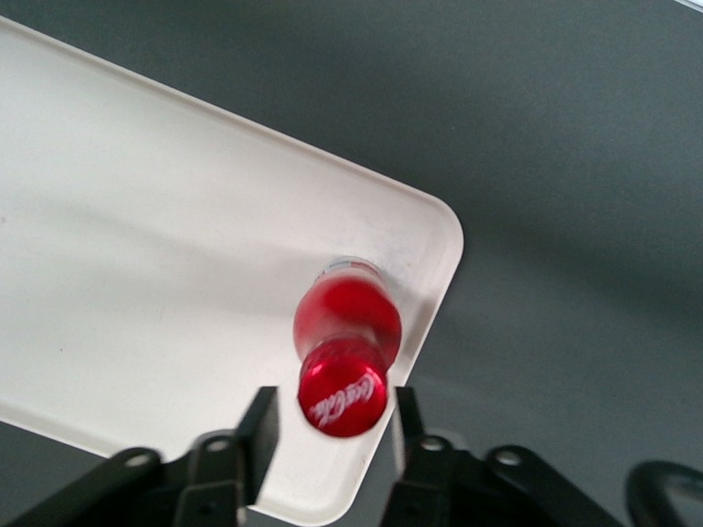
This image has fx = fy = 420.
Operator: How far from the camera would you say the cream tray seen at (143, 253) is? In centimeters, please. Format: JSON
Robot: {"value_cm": 30.2}
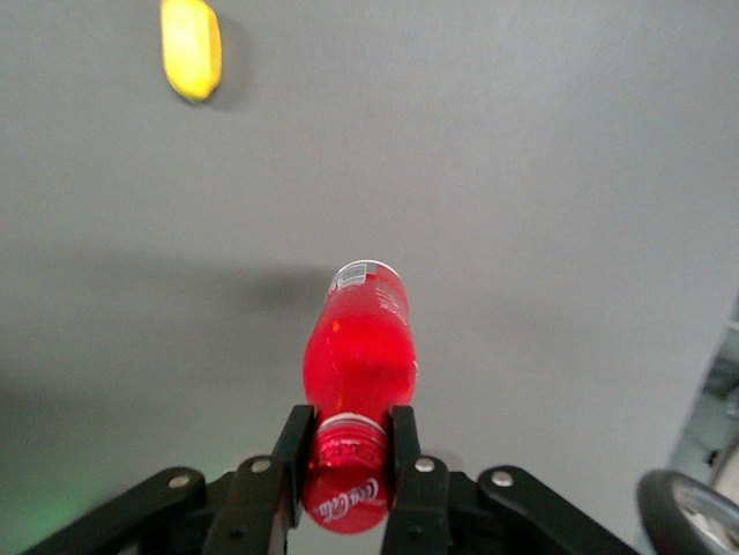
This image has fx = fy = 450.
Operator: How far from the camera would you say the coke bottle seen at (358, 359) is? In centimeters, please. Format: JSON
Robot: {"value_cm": 16.1}
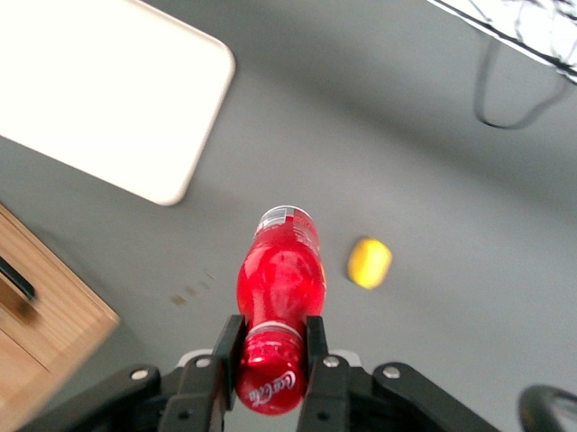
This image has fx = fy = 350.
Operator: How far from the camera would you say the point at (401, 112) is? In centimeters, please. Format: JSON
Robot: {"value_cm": 55.1}
